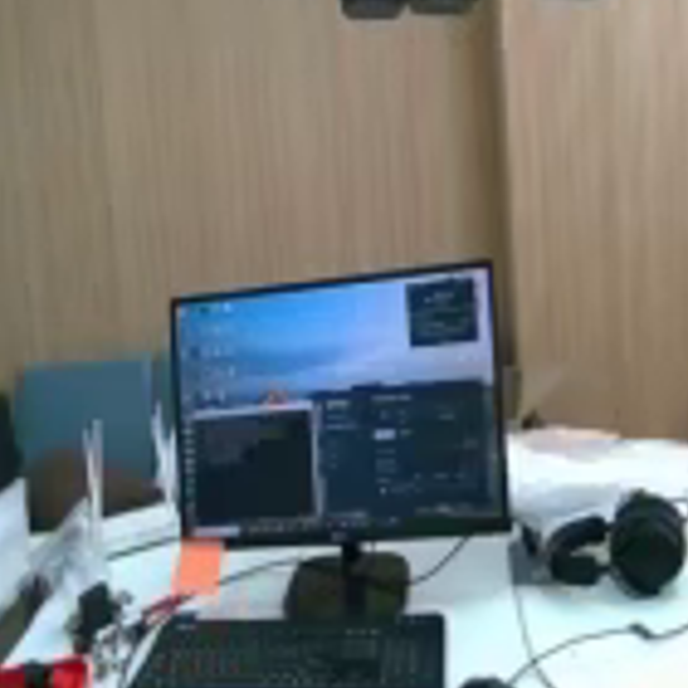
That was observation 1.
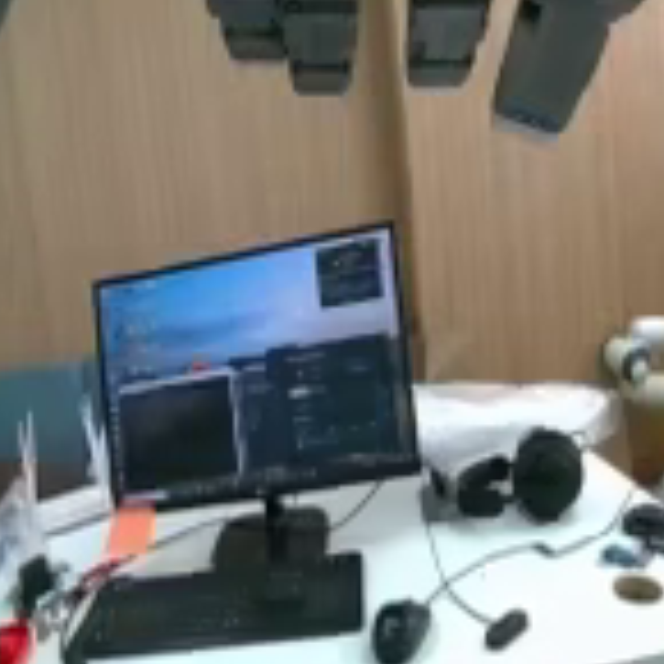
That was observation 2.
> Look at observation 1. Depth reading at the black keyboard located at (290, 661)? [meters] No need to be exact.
1.0 meters.
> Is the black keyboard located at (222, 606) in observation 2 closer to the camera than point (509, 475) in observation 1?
Yes.
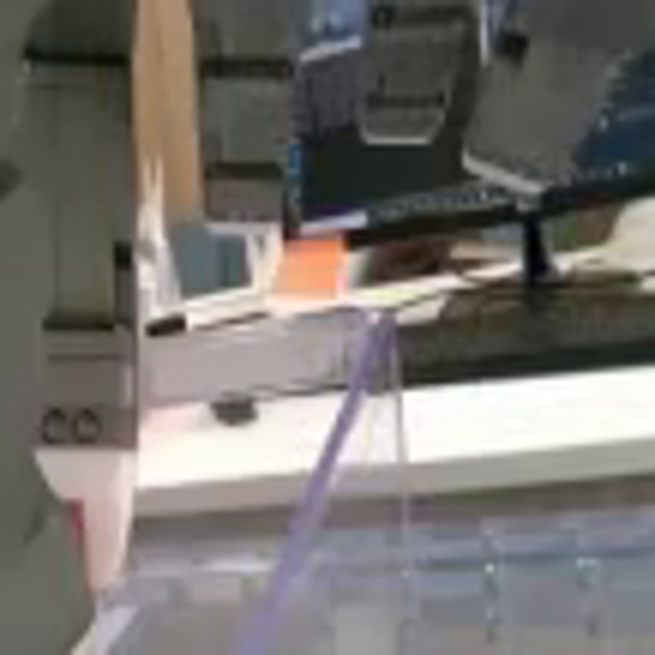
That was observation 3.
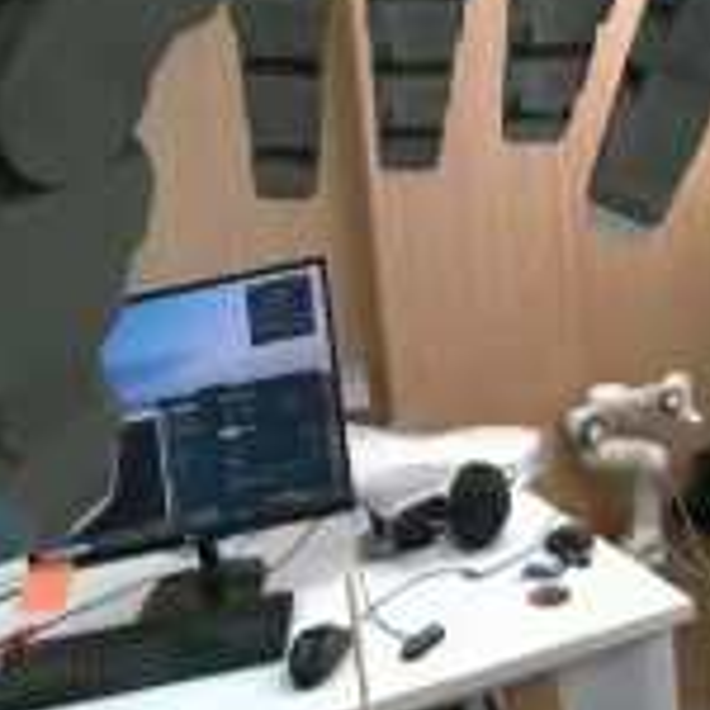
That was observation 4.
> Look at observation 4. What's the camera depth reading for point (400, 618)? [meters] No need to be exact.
0.9 meters.
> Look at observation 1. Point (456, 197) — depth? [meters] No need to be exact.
2.8 meters.
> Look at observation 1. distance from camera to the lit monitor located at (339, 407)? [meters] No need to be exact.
1.1 meters.
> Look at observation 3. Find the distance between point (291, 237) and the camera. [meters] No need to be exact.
1.0 meters.
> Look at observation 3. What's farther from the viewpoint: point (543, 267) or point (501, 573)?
Point (543, 267).
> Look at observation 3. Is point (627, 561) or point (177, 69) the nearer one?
Point (627, 561).
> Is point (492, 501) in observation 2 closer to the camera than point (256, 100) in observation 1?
Yes.
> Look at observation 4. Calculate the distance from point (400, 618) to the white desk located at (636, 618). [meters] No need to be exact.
0.3 meters.
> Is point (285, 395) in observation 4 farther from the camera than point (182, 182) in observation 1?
No.
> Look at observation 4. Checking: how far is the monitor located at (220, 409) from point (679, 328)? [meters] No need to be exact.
2.5 meters.
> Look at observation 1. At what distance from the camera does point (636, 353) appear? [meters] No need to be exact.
2.6 meters.
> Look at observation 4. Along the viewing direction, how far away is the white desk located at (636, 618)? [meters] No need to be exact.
0.8 meters.
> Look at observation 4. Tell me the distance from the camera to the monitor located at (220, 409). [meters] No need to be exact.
1.1 meters.
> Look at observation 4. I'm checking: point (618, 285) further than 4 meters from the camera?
No.
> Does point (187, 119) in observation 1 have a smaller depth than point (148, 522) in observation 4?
No.
